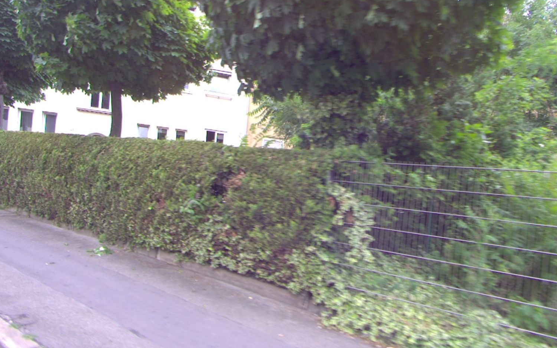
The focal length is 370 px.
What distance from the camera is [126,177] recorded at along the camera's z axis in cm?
536

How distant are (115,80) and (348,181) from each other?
15.7ft

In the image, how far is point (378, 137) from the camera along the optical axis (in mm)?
4433

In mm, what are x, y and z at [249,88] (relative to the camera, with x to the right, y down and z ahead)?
(-325, -953, 4294)

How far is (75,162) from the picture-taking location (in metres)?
6.16

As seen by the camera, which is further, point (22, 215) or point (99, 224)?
point (22, 215)

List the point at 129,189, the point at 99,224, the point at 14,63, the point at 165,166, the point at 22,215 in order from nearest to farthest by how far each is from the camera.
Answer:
the point at 165,166 → the point at 129,189 → the point at 99,224 → the point at 22,215 → the point at 14,63

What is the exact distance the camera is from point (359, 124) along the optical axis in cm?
404

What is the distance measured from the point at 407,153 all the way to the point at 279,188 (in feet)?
5.43

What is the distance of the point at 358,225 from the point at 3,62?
377 inches

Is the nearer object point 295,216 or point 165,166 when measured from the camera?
point 295,216

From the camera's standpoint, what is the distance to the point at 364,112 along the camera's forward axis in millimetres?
3767

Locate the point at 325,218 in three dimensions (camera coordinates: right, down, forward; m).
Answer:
(0.48, 0.44, 3.67)

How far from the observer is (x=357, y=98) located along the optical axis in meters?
3.94

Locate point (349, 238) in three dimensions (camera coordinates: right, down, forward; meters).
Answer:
(0.71, 0.62, 3.56)

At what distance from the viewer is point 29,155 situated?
23.4 feet

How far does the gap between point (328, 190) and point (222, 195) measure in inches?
71.9

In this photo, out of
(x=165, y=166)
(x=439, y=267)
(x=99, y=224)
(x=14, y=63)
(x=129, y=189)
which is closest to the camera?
(x=439, y=267)

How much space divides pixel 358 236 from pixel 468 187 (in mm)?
2442

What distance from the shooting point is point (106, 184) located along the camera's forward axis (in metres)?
5.68

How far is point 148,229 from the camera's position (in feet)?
16.8

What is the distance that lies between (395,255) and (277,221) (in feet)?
5.60

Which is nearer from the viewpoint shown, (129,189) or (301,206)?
(301,206)
